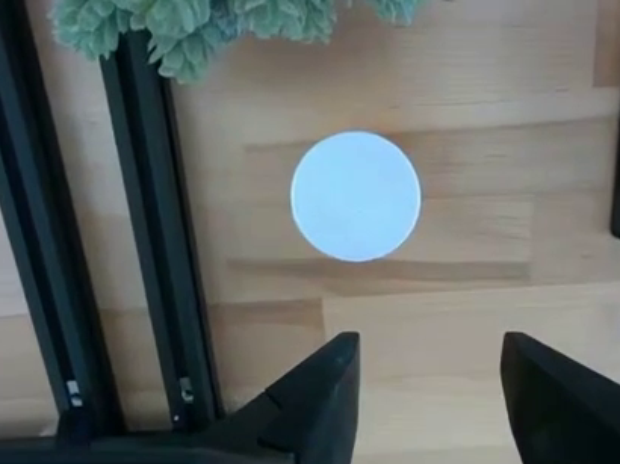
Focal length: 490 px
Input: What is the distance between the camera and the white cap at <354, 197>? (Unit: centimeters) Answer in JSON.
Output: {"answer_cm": 16.8}
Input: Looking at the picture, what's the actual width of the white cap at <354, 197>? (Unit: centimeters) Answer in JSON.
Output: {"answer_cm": 4.5}
